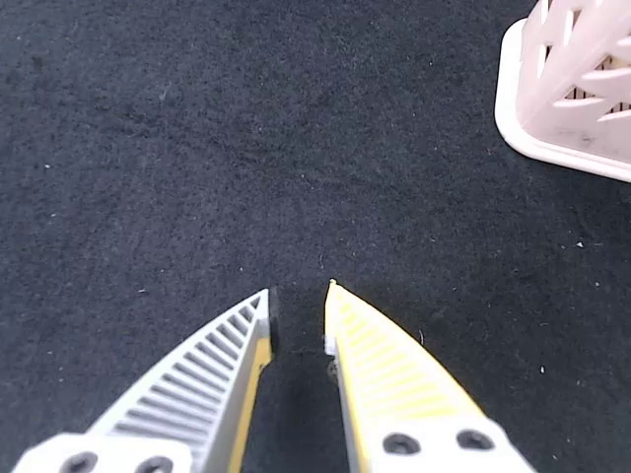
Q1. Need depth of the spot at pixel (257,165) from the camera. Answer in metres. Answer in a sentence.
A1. Seen from the camera, the spot at pixel (257,165) lies at a depth of 0.165 metres.

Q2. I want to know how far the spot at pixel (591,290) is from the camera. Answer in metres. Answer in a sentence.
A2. The distance from the camera to the spot at pixel (591,290) is 0.160 metres.

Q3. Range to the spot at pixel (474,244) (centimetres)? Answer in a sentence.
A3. The spot at pixel (474,244) lies at roughly 16.2 centimetres from the camera.

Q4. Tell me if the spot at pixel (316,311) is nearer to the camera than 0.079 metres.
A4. No

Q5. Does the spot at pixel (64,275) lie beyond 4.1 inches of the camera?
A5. Yes

